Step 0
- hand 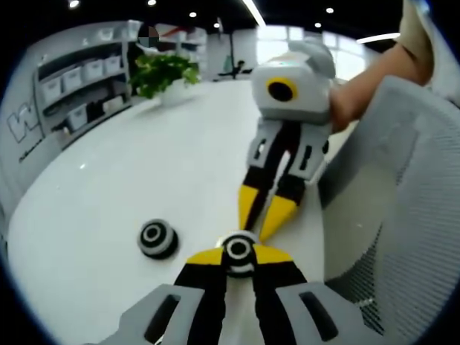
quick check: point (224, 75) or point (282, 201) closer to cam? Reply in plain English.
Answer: Of point (224, 75) and point (282, 201), nearest the camera position is point (282, 201).
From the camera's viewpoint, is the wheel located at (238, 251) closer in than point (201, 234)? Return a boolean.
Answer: True
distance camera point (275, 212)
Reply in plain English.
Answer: In camera coordinates, point (275, 212) has a depth of 0.130 m.
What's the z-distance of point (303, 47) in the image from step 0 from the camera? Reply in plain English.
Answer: The distance between the lens and point (303, 47) in the image from step 0 is 0.098 m.
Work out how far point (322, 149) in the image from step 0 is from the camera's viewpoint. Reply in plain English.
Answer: Point (322, 149) in the image from step 0 lies at roughly 0.129 m from the camera.
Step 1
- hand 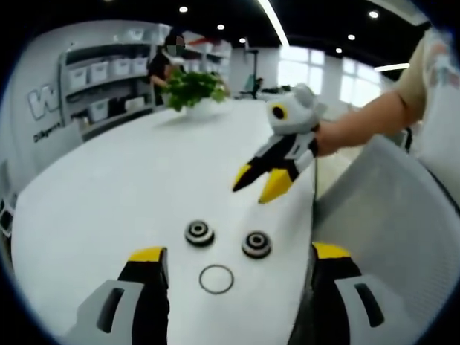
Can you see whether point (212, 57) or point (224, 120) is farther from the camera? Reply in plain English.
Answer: Ranking point (212, 57) and point (224, 120) by depth, the farther comes out as point (212, 57).
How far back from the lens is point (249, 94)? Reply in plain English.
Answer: From the lens, point (249, 94) is about 1.887 m away.
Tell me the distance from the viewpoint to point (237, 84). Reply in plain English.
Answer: In camera coordinates, point (237, 84) has a depth of 4.489 m.
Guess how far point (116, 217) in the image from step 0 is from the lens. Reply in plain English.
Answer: The picture puts point (116, 217) in the image from step 0 at a depth of 0.176 m.
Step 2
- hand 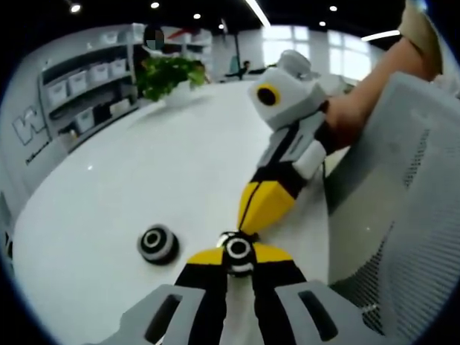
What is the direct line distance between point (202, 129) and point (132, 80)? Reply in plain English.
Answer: Taking depth into account, point (202, 129) and point (132, 80) are 2.167 m apart.
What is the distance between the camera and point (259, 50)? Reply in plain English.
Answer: Along the camera's viewing axis, point (259, 50) is 3.681 m out.
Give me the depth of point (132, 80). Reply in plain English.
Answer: The distance between the camera and point (132, 80) comes out to 1.639 m.
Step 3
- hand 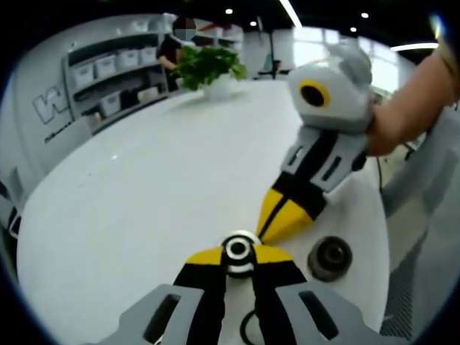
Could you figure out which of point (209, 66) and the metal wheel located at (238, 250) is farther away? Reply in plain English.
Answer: Between point (209, 66) and the metal wheel located at (238, 250), the one lying at greater depth is point (209, 66).
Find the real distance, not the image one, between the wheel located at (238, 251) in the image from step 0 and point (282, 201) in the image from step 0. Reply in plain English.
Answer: A straight line from the wheel located at (238, 251) in the image from step 0 to point (282, 201) in the image from step 0 would be 0.057 m long.
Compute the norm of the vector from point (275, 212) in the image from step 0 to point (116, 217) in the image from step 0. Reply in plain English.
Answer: As the crow flies, point (275, 212) in the image from step 0 to point (116, 217) in the image from step 0 is 0.209 m.
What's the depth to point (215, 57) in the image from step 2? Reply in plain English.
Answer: The z-distance from the camera to point (215, 57) in the image from step 2 is 3.975 m.
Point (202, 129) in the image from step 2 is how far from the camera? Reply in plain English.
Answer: From the look of it, point (202, 129) in the image from step 2 is 0.402 m from the camera.
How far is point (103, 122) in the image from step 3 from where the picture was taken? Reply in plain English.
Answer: The camera is separated from point (103, 122) in the image from step 3 by 1.392 m.
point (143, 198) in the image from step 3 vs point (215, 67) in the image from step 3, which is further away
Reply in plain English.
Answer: Of point (143, 198) in the image from step 3 and point (215, 67) in the image from step 3, the more remote from the camera is point (215, 67) in the image from step 3.
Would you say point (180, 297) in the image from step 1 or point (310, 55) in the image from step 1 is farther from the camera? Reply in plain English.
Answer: Comparing point (310, 55) in the image from step 1 and point (180, 297) in the image from step 1, the more distant object is point (310, 55) in the image from step 1.
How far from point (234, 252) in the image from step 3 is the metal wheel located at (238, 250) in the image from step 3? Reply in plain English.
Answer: Straight-line distance, the metal wheel located at (238, 250) in the image from step 3 to point (234, 252) in the image from step 3: 0.004 m.
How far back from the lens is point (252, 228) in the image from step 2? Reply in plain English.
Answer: In camera coordinates, point (252, 228) in the image from step 2 has a depth of 0.120 m.
